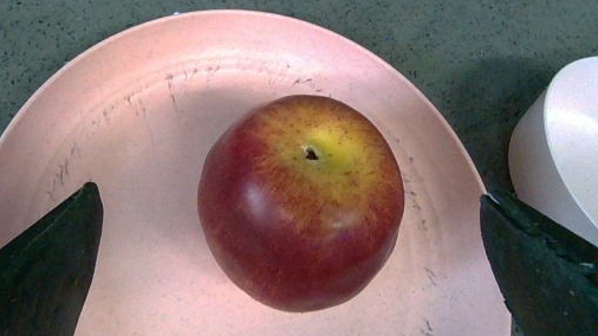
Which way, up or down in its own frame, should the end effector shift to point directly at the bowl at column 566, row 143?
down
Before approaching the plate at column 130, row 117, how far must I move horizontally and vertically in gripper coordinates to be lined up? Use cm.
6.5cm left; 5.3cm down
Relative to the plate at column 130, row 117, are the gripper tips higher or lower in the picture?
lower
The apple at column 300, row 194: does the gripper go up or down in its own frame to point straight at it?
down
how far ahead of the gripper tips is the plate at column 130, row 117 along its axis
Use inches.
4.8in
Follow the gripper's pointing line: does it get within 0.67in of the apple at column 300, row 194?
no
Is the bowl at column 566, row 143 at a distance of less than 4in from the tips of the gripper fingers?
no
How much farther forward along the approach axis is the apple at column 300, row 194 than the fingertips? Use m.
0.041m
